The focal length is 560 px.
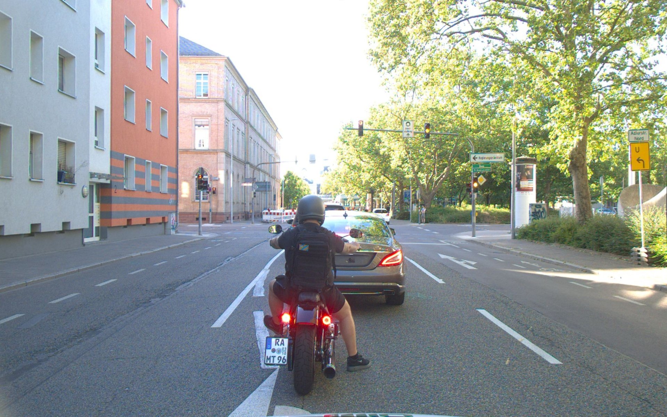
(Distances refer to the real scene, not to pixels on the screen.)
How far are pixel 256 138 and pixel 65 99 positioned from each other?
50.0 meters

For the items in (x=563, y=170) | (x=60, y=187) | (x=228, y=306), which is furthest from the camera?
(x=563, y=170)

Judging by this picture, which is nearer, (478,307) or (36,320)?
(36,320)

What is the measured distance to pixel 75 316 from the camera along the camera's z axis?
27.0 feet

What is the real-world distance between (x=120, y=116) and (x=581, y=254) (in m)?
18.0

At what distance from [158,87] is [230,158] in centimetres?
2345

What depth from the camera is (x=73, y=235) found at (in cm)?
1887

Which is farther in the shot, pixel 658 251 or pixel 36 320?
pixel 658 251

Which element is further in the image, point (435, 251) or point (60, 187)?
point (435, 251)

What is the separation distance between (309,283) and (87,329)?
13.0 ft

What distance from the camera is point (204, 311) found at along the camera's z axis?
8381 mm

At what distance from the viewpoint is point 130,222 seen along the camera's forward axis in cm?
2411

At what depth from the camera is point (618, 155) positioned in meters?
21.4

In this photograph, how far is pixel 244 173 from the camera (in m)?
59.8

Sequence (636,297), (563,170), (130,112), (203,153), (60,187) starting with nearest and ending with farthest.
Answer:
(636,297), (60,187), (130,112), (563,170), (203,153)

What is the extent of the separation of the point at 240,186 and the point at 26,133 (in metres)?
41.7

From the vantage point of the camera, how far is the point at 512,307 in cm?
894

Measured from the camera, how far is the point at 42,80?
16.6 meters

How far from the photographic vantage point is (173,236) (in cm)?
2845

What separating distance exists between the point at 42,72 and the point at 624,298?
1622 cm

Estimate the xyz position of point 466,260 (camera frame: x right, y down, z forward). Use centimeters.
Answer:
(377, 157, 1667)

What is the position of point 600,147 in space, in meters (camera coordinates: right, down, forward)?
(12.52, -2.65, 26.89)

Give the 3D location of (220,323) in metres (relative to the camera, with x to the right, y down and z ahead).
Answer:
(-1.60, 1.51, 7.53)
